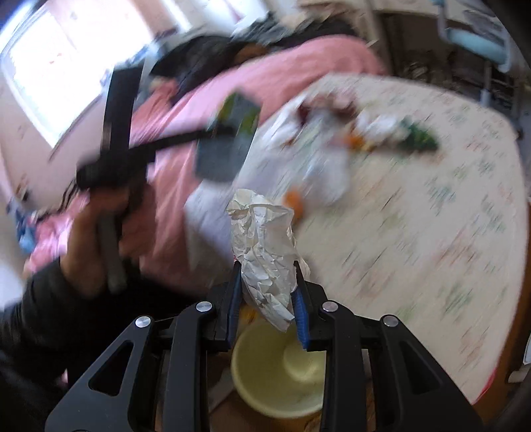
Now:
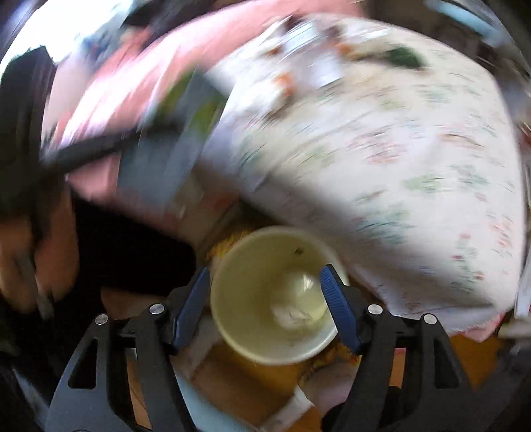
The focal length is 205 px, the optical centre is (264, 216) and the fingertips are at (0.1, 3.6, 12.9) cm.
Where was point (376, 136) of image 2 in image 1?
[370, 266]
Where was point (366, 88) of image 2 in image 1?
[372, 200]
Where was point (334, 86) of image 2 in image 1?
[340, 200]
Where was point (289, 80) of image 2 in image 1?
[298, 198]
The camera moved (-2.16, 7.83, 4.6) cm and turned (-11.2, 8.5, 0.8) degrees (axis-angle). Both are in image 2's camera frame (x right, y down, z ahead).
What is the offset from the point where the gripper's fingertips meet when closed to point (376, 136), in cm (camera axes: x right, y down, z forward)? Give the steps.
Same point in image 1: (370, 266)
Lens distortion: too large to triangulate
Estimated depth ≈ 14.5 cm
Right of the camera ≈ 9.5 cm
Down from the camera ≈ -6.7 cm
Offset = (right, down, depth) - fingertips = (9.5, -6.7, 14.5) - (0.1, 3.6, 12.9) = (9.4, -10.3, 1.6) cm
Between the fingers? no
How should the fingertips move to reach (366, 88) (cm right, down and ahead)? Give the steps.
Same point in image 1: (372, 200)
Lens distortion: too large to triangulate
Estimated depth ≈ 17.3 cm
Right of the camera ≈ 11.3 cm
Down from the camera ≈ -14.1 cm
Offset = (right, down, depth) - fingertips = (11.3, -14.1, 17.3) - (0.1, 3.6, 12.9) = (11.2, -17.7, 4.4) cm
Between the fingers? no
